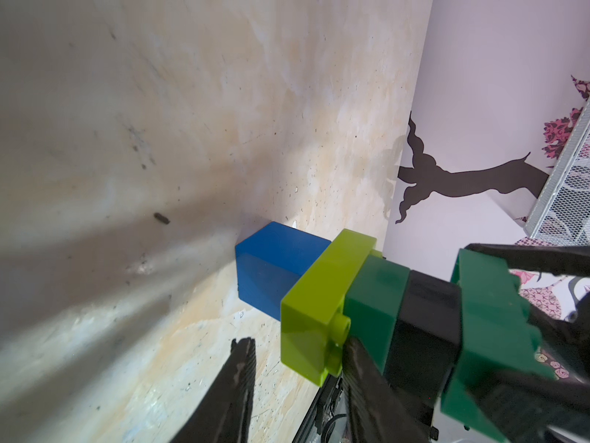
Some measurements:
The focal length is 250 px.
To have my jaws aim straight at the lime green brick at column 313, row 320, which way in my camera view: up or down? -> up
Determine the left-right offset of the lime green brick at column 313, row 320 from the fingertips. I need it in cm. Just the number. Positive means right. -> 0.6
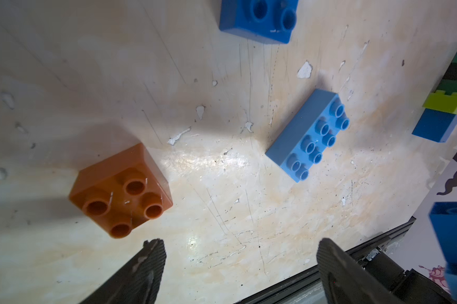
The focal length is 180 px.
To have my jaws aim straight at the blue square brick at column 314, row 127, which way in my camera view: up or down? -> up
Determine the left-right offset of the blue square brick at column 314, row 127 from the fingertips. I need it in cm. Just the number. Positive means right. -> 5.5
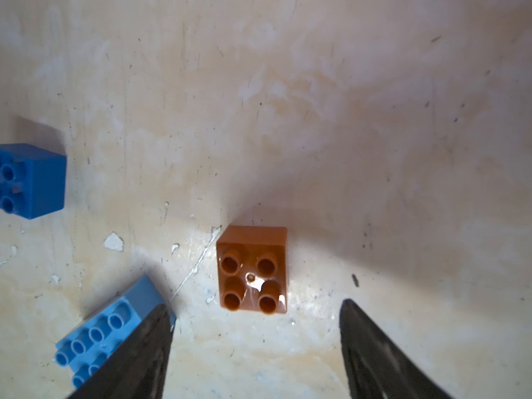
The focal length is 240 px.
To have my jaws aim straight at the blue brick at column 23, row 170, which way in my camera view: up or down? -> up
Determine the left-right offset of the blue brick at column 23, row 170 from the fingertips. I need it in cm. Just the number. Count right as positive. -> -12.0
